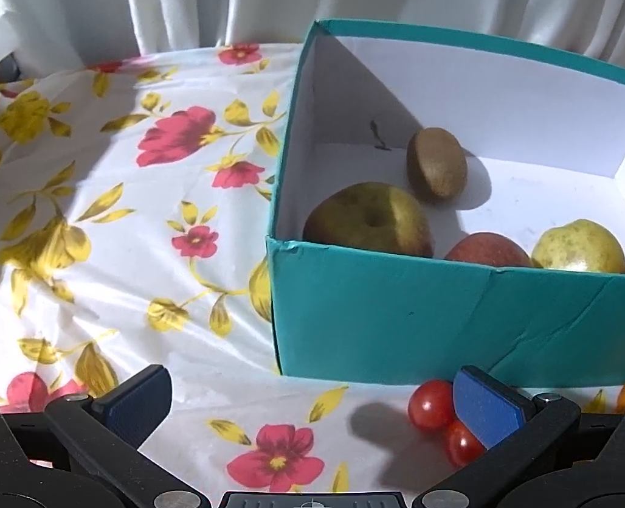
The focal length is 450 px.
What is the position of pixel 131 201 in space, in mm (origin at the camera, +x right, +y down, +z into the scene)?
(-134, -39, 316)

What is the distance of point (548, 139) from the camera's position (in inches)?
12.98

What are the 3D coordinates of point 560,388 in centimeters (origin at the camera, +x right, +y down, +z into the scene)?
(13.9, 7.5, 22.0)

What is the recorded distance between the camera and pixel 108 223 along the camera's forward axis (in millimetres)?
302

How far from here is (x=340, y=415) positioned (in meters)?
0.218

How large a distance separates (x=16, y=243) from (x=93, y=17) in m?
0.281

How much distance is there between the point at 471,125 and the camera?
0.330m

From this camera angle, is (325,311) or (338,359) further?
(338,359)

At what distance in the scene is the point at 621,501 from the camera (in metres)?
0.051

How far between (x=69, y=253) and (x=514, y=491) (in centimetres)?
30.4

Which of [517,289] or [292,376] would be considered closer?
[517,289]

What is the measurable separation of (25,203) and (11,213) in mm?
15

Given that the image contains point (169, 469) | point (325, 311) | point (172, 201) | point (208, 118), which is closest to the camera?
point (325, 311)

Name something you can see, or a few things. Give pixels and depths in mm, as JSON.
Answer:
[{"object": "kiwi", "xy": [436, 163], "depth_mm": 295}, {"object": "flowered plastic cloth", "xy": [79, 248], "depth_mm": 288}, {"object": "red apple", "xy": [489, 249], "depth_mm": 203}, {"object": "smaller yellow-green pear", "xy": [580, 248], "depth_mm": 220}, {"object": "teal cardboard box", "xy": [462, 321], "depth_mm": 171}, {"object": "bruised green-brown apple", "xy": [371, 221], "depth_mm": 226}]

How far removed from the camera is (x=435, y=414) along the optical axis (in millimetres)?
200

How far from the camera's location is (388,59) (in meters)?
0.296

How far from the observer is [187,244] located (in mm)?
290

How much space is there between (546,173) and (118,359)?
349 millimetres
